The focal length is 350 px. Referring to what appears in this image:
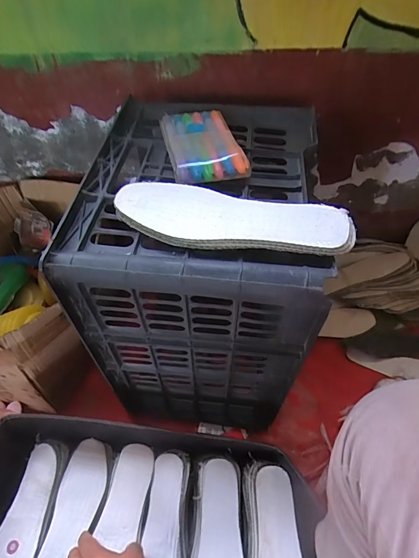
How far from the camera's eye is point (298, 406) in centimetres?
68.8

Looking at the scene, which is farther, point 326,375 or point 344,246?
point 326,375

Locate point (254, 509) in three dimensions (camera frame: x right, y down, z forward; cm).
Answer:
(6.4, 33.0, 49.6)

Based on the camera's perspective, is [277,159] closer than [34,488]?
Yes

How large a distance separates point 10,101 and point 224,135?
1.466ft

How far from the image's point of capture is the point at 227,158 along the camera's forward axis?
15.87 inches

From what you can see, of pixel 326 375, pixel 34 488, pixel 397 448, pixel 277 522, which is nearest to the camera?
pixel 397 448

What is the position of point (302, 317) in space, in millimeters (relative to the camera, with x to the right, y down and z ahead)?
(93, 38, 346)

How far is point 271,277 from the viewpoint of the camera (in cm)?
30.9

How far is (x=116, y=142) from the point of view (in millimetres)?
458

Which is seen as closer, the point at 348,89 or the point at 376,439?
the point at 376,439

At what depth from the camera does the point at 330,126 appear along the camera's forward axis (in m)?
0.652

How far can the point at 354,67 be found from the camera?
0.568 meters

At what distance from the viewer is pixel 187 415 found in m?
0.662

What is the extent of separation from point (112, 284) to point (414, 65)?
611mm

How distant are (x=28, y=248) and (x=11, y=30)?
394 mm

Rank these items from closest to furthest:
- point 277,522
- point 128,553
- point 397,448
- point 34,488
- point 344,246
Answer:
point 397,448
point 344,246
point 128,553
point 277,522
point 34,488

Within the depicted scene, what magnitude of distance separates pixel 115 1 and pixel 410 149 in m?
0.590

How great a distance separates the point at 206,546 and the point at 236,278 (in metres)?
0.389

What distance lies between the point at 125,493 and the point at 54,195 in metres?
0.588

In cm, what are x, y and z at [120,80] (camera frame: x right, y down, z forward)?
(-15.5, -34.5, 60.2)

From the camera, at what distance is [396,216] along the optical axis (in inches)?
32.58

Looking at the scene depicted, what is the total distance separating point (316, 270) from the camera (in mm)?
314
